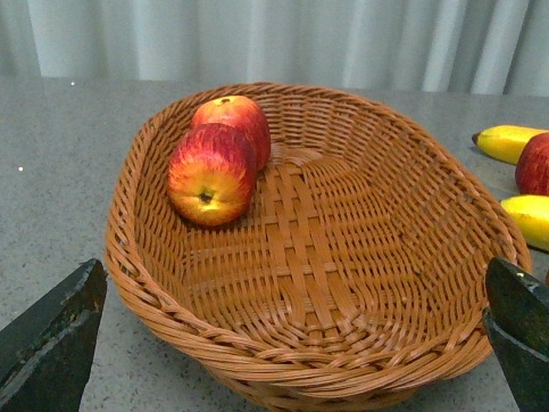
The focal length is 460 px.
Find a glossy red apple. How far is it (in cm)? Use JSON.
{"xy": [239, 112], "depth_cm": 36.7}
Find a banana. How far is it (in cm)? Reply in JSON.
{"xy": [547, 220], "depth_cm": 33.5}
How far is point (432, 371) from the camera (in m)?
0.172
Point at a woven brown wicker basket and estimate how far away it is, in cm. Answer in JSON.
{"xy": [337, 299], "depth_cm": 27.9}
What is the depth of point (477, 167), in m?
0.461
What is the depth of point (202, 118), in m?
0.368
